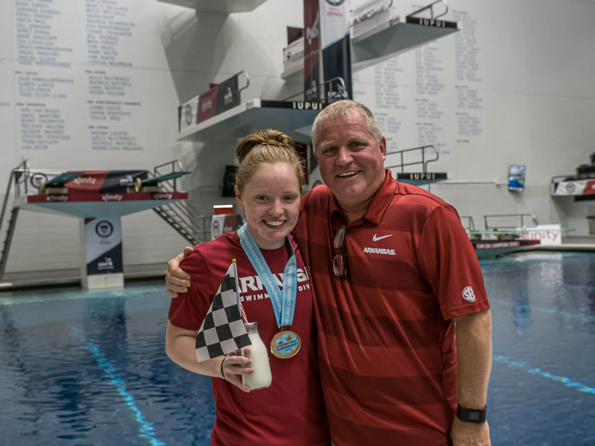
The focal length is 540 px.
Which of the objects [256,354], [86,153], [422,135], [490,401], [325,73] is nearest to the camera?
[256,354]

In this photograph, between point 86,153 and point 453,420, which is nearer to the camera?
point 453,420

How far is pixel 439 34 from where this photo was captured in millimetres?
13389

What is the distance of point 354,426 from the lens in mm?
1640

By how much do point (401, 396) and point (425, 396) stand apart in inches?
3.0

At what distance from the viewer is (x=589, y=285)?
925 centimetres

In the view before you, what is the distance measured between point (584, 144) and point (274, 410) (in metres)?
24.5

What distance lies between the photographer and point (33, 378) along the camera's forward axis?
492cm

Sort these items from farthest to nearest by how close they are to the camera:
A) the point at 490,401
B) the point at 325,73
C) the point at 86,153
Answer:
the point at 86,153
the point at 325,73
the point at 490,401

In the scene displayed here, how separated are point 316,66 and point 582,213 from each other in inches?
587

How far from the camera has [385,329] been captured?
5.40ft

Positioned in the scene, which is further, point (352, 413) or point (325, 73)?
point (325, 73)

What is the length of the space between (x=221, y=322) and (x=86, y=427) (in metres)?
2.75

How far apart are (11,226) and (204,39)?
7.94 m

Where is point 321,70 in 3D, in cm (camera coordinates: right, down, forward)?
(58, -370, 1310)

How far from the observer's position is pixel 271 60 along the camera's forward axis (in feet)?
58.3

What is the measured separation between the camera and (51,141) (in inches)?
588

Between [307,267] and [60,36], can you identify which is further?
[60,36]

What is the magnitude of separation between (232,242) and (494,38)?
71.3 feet

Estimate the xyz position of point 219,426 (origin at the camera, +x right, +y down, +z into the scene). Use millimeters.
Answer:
(-253, 660, 1742)

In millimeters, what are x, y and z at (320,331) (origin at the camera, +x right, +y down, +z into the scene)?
(74, 349, 1724)

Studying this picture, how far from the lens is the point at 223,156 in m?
17.1

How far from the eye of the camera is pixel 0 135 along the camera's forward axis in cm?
1440
